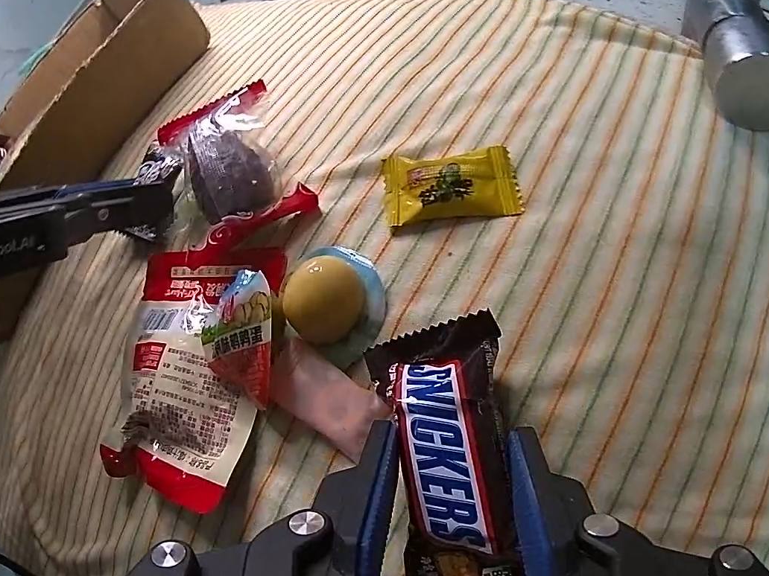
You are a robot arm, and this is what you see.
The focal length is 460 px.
| object length the yellow packet @ (468, 184) | 0.05 metres. |
